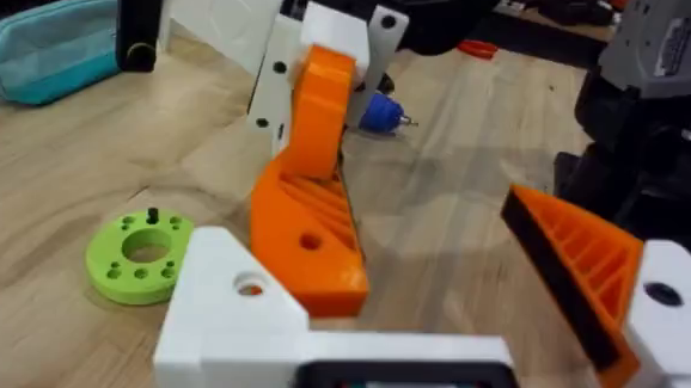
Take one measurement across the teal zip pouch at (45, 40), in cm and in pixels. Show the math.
Real size ≈ 11.0 cm
Edge pixels: (36, 7), (62, 95)
Apparent size = √((62 - 36)² + (95 - 7)²) = 92 px
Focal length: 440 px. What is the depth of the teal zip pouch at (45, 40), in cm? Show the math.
Depth = focal length × real size / apparent size = 440 × 11.0 / 92 = 52.6 cm
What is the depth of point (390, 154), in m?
0.53
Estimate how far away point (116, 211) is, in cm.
40.5
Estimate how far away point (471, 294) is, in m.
0.37
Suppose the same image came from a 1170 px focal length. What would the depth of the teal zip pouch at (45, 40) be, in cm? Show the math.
Depth = focal length × real size / apparent size = 1170 × 11.0 / 92 = 139.9 cm
